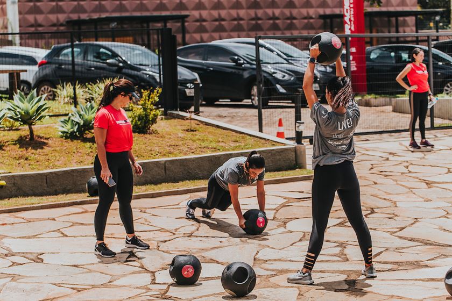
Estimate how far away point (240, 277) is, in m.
5.566
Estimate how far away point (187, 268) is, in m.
6.039
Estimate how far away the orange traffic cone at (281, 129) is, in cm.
1325.0
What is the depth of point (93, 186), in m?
9.922
